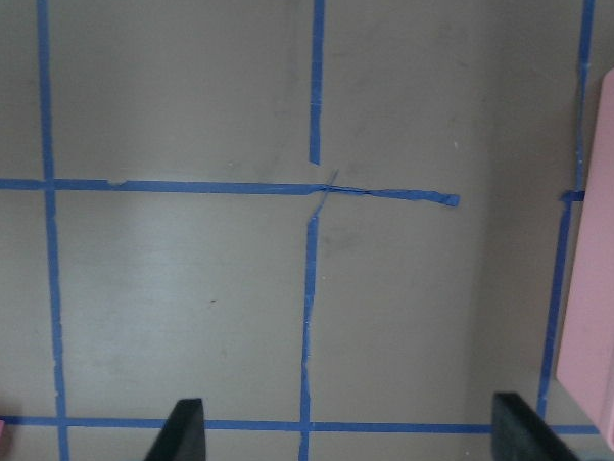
How far away from the viewer does the point at (232, 108) sit?
=> The photo places the point at (232, 108) at a depth of 42.3 centimeters.
Give me the range from the camera to the point at (22, 82).
=> The distance from the camera to the point at (22, 82) is 42.0 centimeters.
Give me the depth of the point at (496, 358).
=> From the viewpoint of this photo, the point at (496, 358) is 46.1 centimeters away.
How much is the distance from the point at (348, 326) to the point at (269, 152)?
=> The straight-line distance between the point at (348, 326) and the point at (269, 152) is 18.1 centimeters.
So how far away from us is the point at (215, 249) in this picture?
=> The point at (215, 249) sits 44.4 centimeters from the camera.
Camera distance of the point at (269, 152)?
=> Looking through the camera, the point at (269, 152) is about 42.9 centimeters away.
How far back from the lens is the point at (573, 146)?
=> In camera coordinates, the point at (573, 146) has a depth of 42.9 centimeters.
